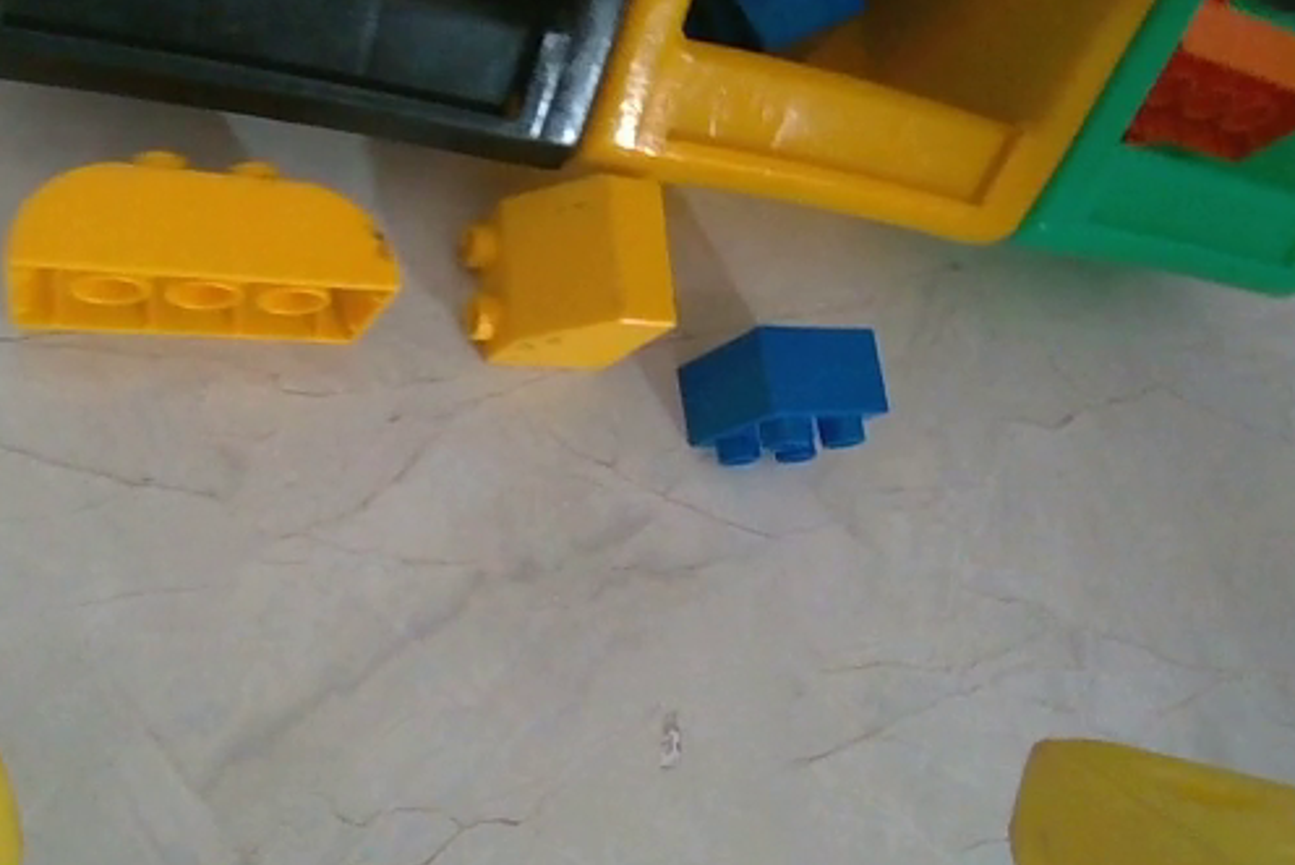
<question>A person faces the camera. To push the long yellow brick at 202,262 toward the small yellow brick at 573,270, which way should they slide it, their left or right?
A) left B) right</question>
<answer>A) left</answer>
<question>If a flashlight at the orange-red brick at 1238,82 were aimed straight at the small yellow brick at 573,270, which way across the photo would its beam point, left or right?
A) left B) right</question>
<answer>A) left</answer>
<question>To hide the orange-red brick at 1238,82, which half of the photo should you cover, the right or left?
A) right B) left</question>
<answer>A) right</answer>
